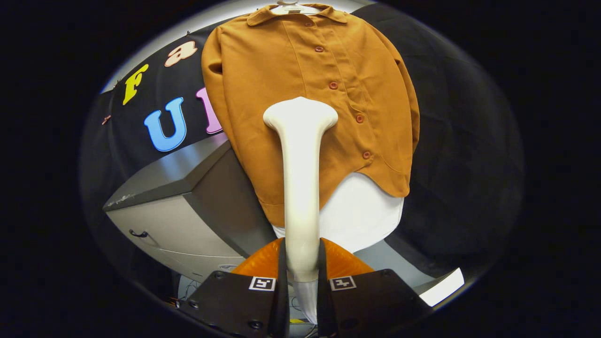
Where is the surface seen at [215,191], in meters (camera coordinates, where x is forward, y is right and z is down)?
(0.172, -0.113, 0.024)

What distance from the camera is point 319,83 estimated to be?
218mm

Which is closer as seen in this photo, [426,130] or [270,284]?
[270,284]

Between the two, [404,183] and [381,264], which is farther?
[381,264]

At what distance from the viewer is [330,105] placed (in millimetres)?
236

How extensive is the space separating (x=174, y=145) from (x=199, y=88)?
0.384m

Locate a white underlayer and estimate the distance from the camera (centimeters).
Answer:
(362, 211), 33.6 centimeters

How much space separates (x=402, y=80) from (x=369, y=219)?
391 mm

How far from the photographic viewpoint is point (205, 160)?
154 millimetres

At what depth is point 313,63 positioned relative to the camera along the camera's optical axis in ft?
0.649

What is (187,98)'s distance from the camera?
1.737 feet

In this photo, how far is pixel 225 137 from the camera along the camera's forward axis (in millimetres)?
260

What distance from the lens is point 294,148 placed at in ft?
0.487

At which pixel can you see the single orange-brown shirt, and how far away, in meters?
(291,75), 0.207 meters

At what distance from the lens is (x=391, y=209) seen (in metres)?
0.356

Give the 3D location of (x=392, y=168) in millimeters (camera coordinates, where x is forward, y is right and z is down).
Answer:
(302, 197, -16)

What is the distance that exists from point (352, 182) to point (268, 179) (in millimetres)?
167

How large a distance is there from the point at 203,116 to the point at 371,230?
2.980 ft

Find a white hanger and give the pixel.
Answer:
[293, 7]

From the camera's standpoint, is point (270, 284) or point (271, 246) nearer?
point (270, 284)
